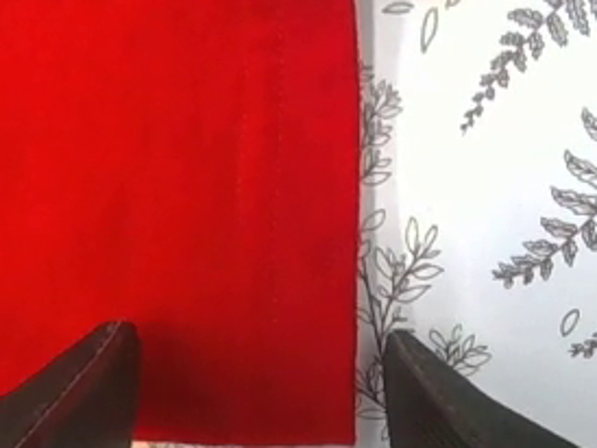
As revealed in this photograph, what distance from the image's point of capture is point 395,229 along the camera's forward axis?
16.0 centimetres

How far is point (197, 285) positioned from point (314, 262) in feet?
0.073

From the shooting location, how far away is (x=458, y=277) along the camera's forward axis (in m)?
0.160

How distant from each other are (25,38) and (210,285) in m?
0.057

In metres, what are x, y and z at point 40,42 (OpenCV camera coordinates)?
(-0.047, -0.033, 0.155)

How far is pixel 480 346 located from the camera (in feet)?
0.527

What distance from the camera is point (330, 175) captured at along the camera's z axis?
0.155m

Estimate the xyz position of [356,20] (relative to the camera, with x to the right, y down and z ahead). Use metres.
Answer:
(0.010, -0.035, 0.150)

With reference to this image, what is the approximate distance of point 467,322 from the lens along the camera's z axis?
16.0 centimetres

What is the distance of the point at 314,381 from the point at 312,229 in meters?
0.028

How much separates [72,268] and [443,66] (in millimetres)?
78

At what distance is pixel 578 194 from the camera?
0.157 meters

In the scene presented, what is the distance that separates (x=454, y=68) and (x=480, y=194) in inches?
0.92

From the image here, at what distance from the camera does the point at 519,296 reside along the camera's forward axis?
15.9 centimetres

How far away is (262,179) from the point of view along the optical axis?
0.510 ft

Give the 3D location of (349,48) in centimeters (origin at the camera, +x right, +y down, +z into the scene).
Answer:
(0.9, -3.1, 15.0)

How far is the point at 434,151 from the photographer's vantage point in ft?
0.519
